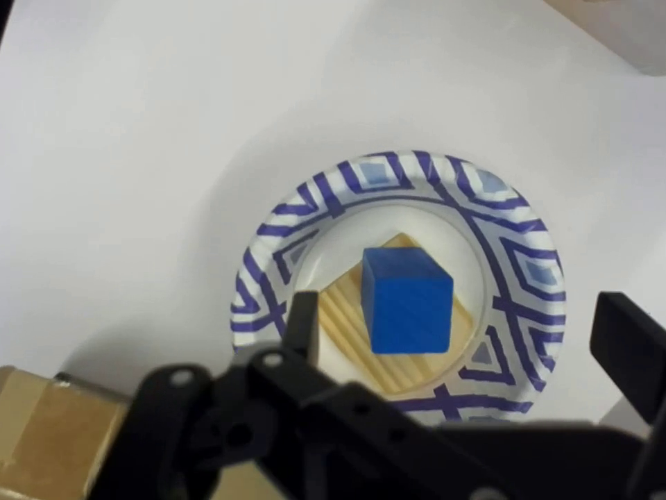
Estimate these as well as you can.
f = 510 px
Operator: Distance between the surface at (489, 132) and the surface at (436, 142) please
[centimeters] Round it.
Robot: 3 centimeters
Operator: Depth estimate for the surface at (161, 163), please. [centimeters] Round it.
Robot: 24 centimeters
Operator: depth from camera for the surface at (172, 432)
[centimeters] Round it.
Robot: 9 centimeters
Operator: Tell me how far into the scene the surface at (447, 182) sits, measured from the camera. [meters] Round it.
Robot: 0.21 meters
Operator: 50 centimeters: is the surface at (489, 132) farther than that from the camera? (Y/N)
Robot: N
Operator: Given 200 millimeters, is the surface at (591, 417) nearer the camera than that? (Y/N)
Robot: N
